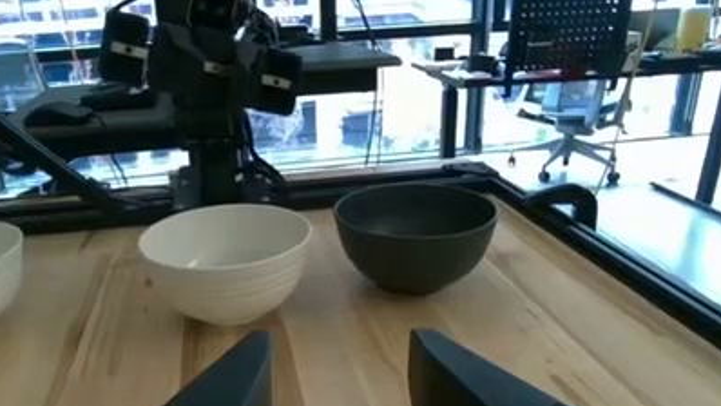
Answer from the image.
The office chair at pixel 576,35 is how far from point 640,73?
0.38 metres

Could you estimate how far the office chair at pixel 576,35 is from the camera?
2.48 metres

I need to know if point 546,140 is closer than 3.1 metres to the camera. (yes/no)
no

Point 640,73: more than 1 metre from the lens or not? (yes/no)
yes

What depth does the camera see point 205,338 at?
0.48 metres

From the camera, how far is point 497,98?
3.78 metres

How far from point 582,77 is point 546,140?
1.40 metres

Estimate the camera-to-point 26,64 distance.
3.26 metres

